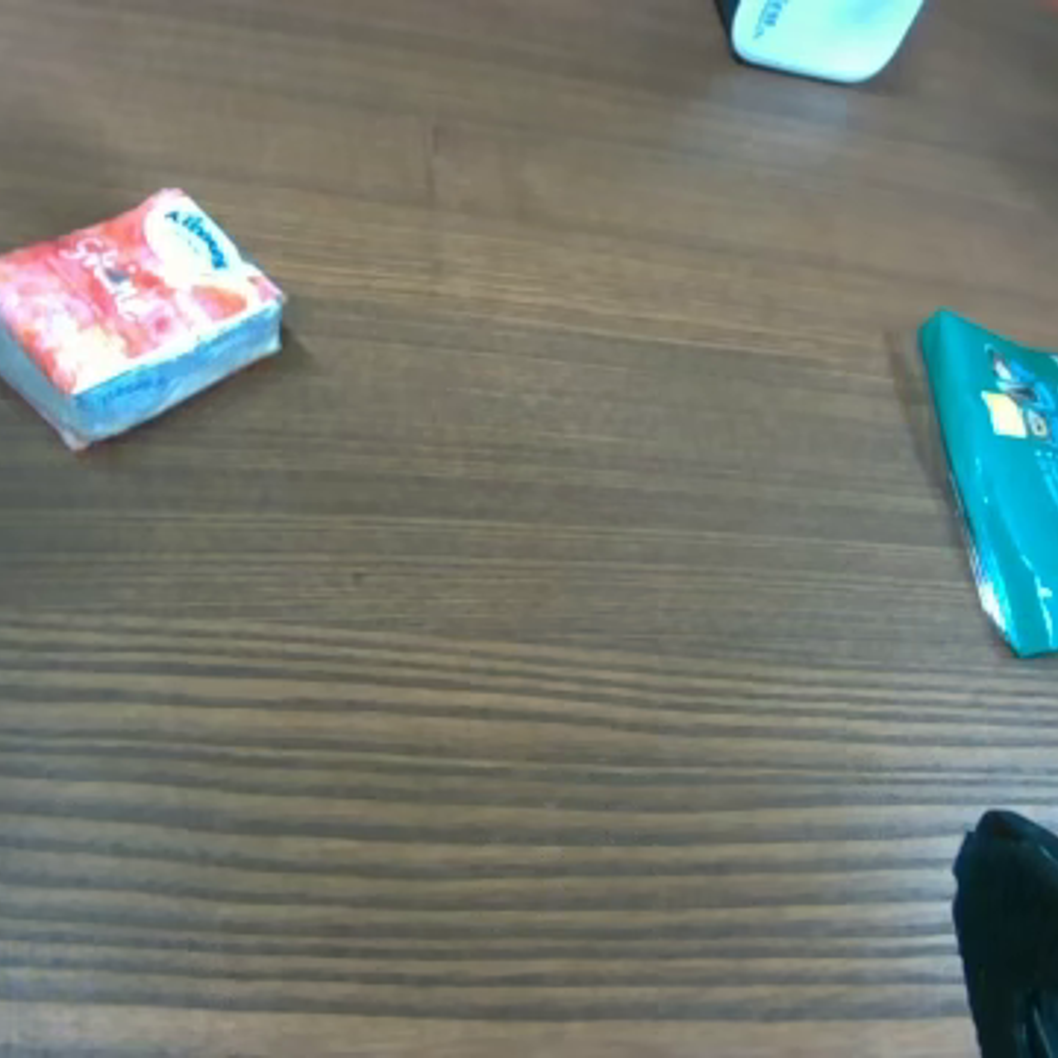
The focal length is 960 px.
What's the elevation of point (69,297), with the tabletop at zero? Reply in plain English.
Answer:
Its height is 2.9 centimeters.
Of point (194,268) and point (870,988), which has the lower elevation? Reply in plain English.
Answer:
Point (870,988) is lower.
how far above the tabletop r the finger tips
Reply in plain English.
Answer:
The tips are 13.5 centimeters up.
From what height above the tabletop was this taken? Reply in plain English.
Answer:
It's 23.1 centimeters up.
